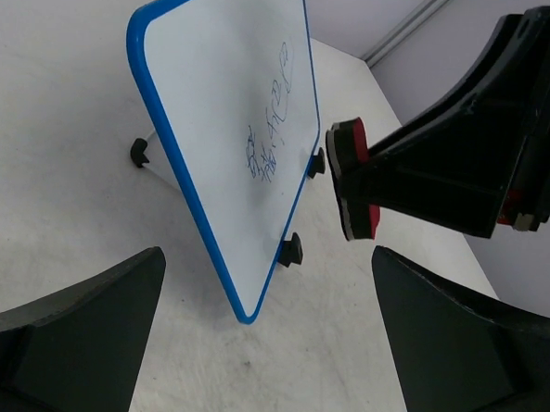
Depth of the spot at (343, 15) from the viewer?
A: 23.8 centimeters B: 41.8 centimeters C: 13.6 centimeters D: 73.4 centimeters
D: 73.4 centimeters
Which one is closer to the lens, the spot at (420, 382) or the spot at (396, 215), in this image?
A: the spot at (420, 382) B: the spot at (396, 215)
A: the spot at (420, 382)
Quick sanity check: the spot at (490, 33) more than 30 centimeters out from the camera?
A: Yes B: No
A: Yes
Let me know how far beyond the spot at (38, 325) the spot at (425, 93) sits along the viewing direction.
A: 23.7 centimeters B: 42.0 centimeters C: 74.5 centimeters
C: 74.5 centimeters
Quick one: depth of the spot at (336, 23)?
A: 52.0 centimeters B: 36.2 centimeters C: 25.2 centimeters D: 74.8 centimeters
D: 74.8 centimeters
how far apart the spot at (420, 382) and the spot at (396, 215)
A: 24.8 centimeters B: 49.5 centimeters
B: 49.5 centimeters
